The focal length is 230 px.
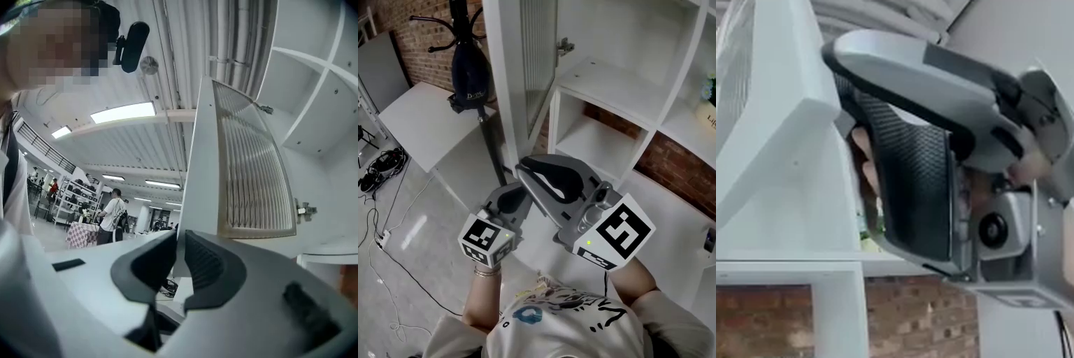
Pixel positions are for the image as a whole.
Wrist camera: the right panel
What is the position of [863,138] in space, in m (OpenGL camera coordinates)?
(-0.018, 0.025, -0.150)

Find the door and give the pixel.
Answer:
[773, 146]

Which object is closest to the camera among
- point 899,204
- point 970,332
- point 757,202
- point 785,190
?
point 899,204

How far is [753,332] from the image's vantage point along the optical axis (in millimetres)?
427

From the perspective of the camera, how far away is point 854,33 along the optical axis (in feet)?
0.43

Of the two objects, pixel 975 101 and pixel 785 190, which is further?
pixel 785 190

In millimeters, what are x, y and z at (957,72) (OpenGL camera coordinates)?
(36, 58, -139)

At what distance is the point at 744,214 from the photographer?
511 millimetres

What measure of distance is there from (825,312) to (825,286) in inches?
2.37

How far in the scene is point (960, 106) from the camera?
5.73 inches

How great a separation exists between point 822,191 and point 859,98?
0.43 metres

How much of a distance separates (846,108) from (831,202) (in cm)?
37.7

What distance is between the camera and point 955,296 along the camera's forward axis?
0.95 metres

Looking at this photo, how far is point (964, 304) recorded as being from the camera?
3.182 feet

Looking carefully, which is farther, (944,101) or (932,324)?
(932,324)

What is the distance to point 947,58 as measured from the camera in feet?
0.47

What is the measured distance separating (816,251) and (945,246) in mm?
256

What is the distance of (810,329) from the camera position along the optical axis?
528mm
